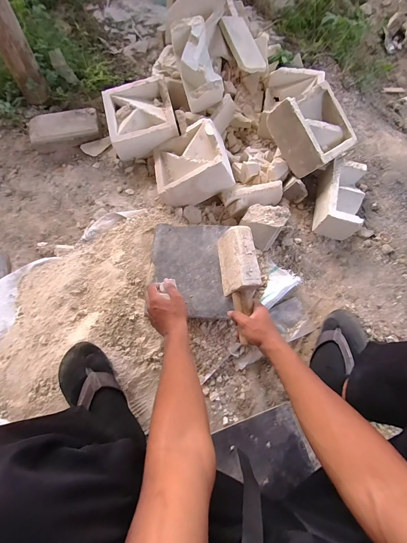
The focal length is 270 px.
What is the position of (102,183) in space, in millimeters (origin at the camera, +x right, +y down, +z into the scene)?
(-315, -275, 842)

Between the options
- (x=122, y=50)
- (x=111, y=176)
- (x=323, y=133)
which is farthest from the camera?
(x=122, y=50)

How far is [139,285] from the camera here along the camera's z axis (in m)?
0.66

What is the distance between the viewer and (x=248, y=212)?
29.15 inches

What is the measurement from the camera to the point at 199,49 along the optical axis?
76.4cm

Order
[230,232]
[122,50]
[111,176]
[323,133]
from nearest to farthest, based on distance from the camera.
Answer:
1. [230,232]
2. [323,133]
3. [111,176]
4. [122,50]

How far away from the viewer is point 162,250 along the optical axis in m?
0.69

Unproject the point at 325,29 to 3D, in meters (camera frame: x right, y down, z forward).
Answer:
(0.484, -0.961, 1.070)

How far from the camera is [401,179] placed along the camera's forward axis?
86.8cm

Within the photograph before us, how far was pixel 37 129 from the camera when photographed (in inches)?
32.46

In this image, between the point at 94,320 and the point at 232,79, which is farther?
the point at 232,79

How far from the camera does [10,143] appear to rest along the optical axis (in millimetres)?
896

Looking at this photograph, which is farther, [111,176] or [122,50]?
[122,50]

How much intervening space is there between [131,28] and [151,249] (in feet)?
3.45

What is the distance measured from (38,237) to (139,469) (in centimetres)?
71.6

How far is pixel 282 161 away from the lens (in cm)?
79.2

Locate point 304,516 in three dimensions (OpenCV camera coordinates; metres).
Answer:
(0.134, 0.325, 0.358)

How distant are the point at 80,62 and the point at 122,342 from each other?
99.0cm

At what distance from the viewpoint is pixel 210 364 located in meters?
0.65

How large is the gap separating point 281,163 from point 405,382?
24.95 inches

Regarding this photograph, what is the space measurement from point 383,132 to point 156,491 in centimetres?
119.6

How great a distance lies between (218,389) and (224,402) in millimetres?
34

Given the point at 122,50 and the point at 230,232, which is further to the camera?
the point at 122,50
